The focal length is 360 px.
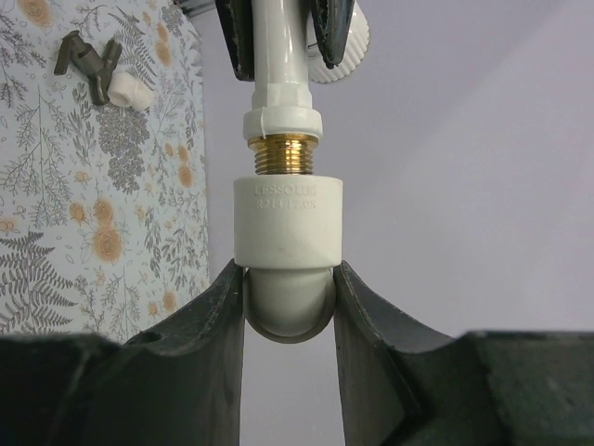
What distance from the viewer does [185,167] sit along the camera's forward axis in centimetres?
64.5

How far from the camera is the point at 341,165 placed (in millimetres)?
632

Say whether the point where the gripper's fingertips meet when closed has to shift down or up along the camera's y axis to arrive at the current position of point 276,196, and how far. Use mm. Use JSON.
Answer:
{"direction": "up", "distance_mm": 26}

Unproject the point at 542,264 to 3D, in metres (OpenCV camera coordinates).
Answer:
(0.358, 0.058, 0.521)

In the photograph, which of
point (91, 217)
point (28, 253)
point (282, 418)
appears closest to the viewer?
point (28, 253)

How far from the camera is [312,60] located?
0.155m

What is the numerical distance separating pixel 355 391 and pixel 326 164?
22.48 inches

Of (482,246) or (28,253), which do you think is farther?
(482,246)

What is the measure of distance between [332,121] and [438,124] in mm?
178

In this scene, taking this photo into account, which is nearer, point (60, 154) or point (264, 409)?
point (60, 154)

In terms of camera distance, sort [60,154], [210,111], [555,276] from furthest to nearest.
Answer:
1. [210,111]
2. [555,276]
3. [60,154]

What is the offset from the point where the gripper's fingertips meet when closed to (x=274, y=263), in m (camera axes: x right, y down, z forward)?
(-0.005, -0.005, -0.035)

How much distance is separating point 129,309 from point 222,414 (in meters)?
0.447

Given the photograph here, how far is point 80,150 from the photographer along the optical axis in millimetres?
436

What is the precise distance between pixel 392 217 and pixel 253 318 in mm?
502

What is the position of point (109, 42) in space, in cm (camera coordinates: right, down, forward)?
(-25.7, -25.0, 49.5)

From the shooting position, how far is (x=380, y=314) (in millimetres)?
89

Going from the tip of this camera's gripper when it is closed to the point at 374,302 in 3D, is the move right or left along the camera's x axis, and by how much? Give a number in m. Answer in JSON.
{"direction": "right", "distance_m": 0.023}

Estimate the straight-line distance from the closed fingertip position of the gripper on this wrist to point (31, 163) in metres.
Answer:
0.364

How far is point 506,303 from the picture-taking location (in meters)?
0.529

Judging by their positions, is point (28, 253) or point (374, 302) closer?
point (374, 302)

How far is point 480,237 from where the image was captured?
55.0 cm

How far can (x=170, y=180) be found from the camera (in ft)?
1.962

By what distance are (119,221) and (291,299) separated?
431 millimetres

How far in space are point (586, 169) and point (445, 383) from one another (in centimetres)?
62.7

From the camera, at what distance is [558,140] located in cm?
53.3

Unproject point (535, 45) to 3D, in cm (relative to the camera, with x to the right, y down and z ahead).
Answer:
(37.1, -27.5, 55.7)
